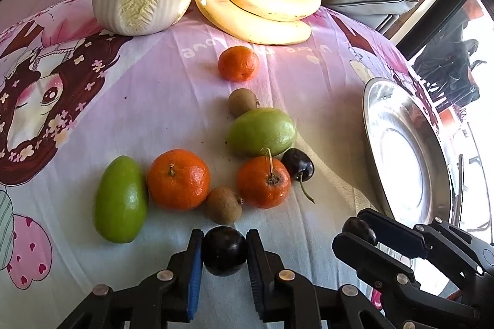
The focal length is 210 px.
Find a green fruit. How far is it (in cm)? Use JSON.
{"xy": [121, 196], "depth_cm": 11.3}
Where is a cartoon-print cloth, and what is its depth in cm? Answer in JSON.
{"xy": [58, 97], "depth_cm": 14.8}
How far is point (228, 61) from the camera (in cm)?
16.1
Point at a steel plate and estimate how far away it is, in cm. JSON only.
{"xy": [402, 145], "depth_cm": 21.5}
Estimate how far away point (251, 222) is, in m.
0.150
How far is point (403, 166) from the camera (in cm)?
20.4
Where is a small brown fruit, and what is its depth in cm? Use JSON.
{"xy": [224, 210], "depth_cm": 13.0}
